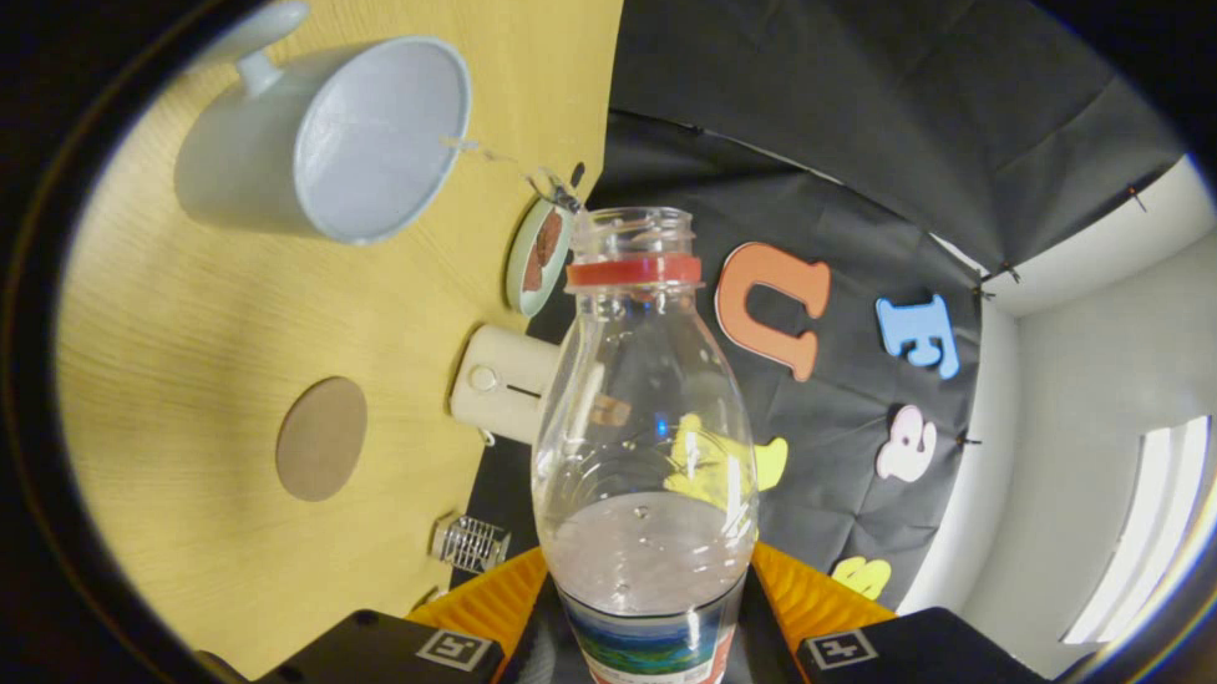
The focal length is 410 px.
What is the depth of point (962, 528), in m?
1.425
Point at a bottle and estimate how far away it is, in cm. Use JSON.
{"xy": [645, 497], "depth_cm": 8.7}
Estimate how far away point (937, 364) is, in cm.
112.3
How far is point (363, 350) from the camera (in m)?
0.271
